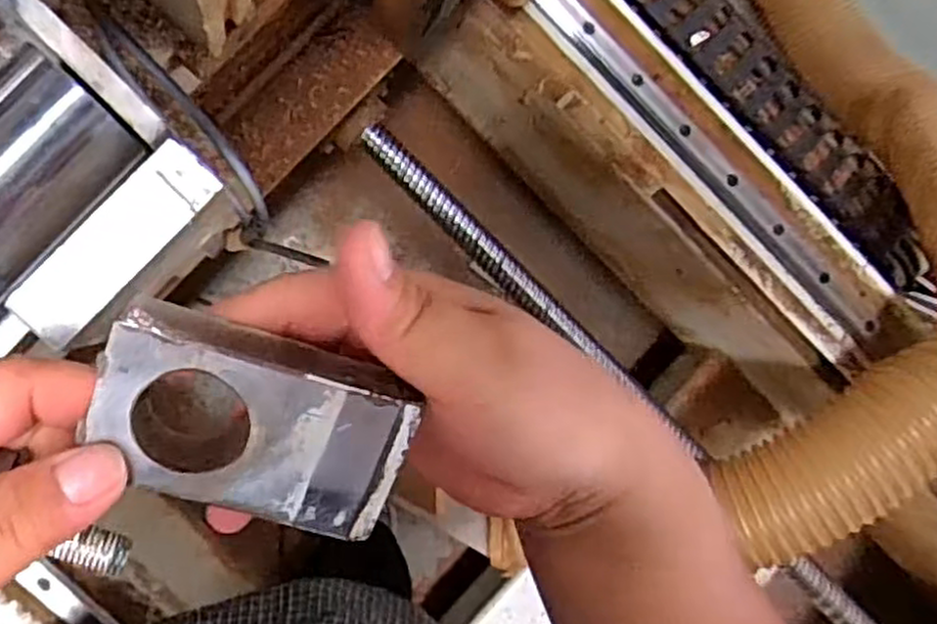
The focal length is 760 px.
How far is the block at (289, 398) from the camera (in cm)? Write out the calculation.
Edges: (97, 362), (408, 451)
Physical span: about 9.2 cm
Span in the image = sqrt((408 - 97)^2 + (451 - 362)^2) = 323 px
Depth = focal length * physical span / span in the image = 760 * 9.2 / 323 = 21.6 cm
